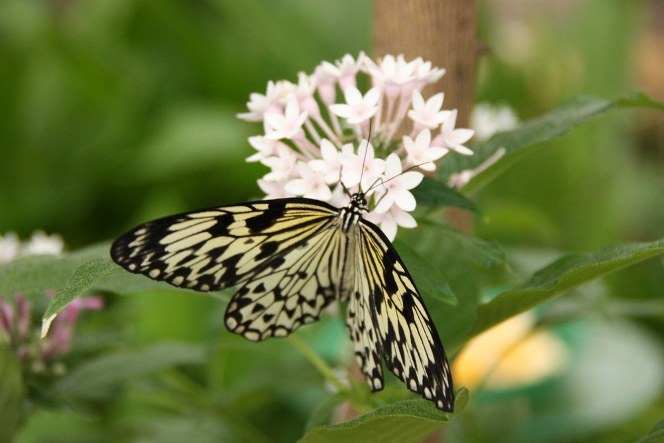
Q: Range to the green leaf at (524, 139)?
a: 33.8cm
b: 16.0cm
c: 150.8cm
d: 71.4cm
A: a
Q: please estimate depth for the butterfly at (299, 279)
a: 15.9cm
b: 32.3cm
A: b
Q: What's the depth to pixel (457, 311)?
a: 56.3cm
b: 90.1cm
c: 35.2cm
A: c
